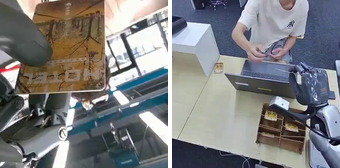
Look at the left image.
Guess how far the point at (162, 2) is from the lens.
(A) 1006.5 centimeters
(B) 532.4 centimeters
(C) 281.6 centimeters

(C)

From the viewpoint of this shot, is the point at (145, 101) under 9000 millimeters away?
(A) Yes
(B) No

(A)

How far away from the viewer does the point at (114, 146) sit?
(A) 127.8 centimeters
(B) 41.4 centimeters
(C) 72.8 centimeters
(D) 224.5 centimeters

(D)

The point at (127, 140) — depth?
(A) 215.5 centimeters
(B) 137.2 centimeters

(A)

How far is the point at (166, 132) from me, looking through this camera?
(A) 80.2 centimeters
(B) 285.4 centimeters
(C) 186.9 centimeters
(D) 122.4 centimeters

(B)

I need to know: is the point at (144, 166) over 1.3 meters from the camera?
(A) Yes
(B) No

(A)

